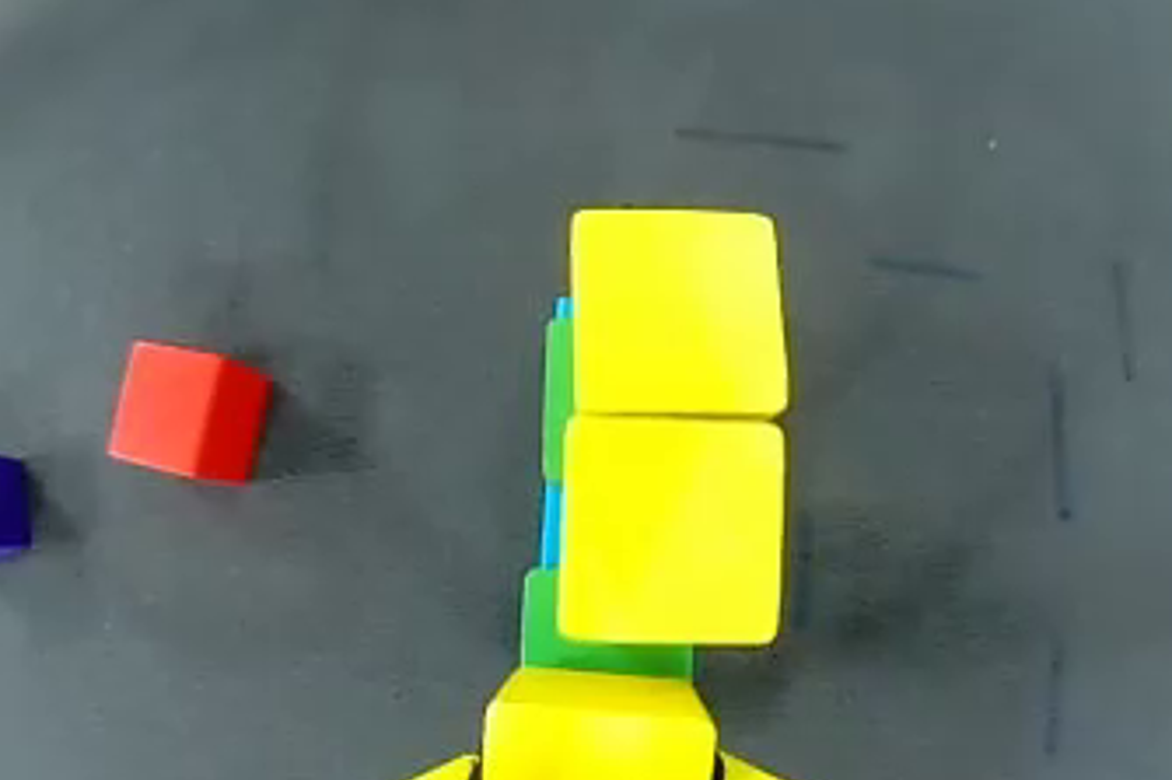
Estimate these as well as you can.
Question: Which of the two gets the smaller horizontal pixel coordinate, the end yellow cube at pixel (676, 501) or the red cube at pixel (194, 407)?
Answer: the red cube

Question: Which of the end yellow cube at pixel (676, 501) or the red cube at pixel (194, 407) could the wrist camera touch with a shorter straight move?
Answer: the end yellow cube

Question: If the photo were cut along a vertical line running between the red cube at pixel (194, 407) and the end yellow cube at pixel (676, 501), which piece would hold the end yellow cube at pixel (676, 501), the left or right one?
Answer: right

